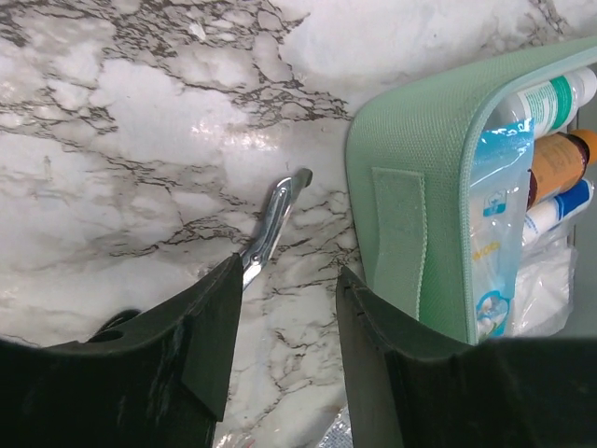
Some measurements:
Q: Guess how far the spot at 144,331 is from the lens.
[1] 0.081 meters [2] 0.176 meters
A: [1] 0.081 meters
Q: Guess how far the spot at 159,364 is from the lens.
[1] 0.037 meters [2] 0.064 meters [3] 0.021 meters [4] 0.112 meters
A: [2] 0.064 meters
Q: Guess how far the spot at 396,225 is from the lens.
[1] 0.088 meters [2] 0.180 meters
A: [2] 0.180 meters
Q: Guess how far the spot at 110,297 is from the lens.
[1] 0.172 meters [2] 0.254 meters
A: [1] 0.172 meters
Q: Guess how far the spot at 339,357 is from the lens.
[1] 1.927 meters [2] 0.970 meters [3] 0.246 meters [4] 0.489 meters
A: [3] 0.246 meters
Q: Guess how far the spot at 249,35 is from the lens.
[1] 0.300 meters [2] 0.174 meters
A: [2] 0.174 meters
